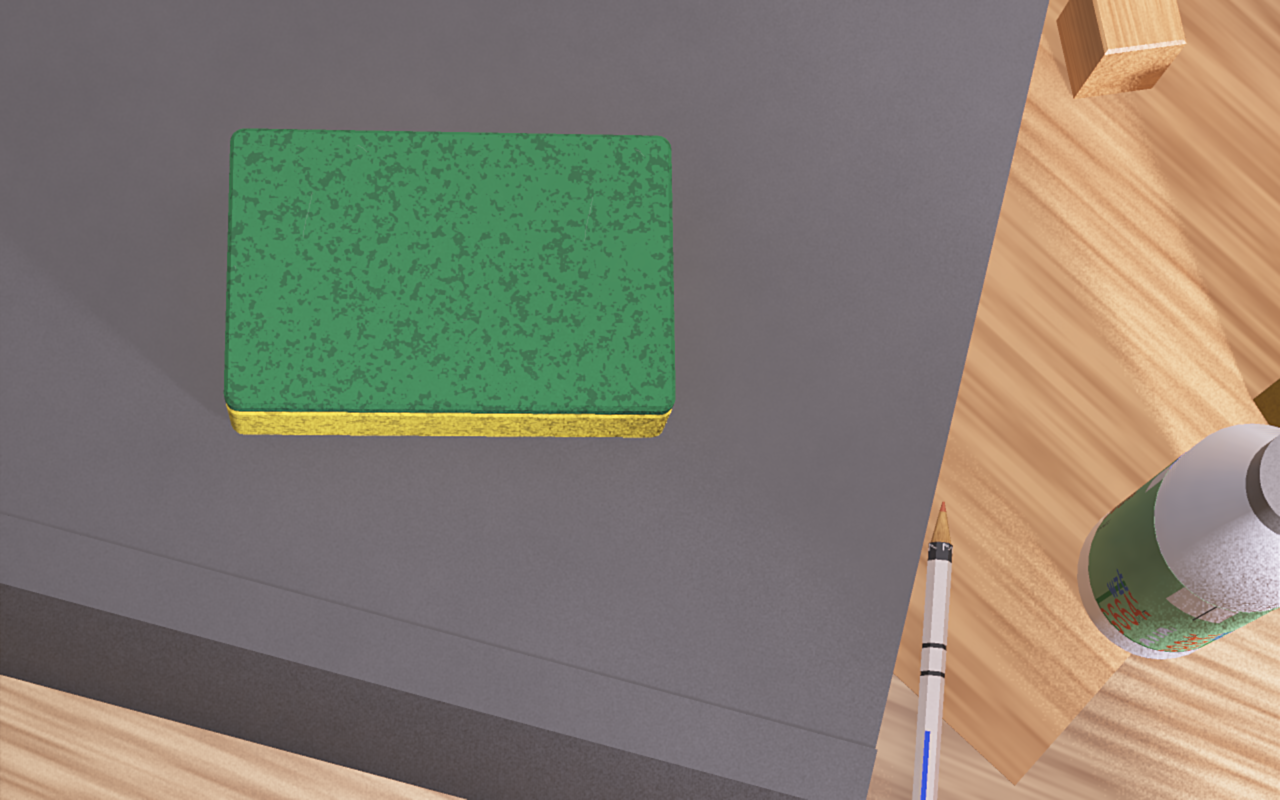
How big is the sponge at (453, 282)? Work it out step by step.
Actual span ≈ 10.7 cm
Edges: (226, 281), (673, 284)
Apparent span = √((673 - 226)² + (284 - 281)²) = 447 px
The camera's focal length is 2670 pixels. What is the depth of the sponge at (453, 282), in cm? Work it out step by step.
Distance from the camera = focal length · actual span / apparent span = 2670 · 10.7 / 447 = 63.9 cm
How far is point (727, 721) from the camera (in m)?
0.650
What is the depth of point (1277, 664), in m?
0.886
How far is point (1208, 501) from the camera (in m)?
0.766
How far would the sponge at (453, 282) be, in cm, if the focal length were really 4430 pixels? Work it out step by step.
Distance from the camera = focal length · actual span / apparent span = 4430 · 10.7 / 447 = 106.0 cm
